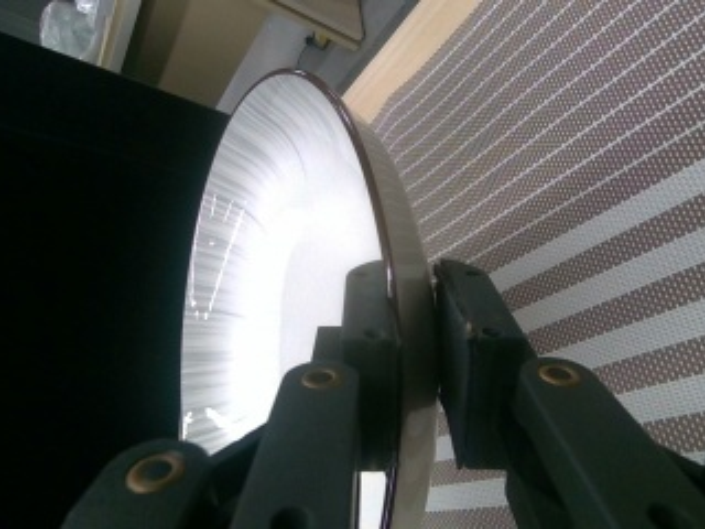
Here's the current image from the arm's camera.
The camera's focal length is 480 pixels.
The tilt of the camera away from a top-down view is 57 deg.
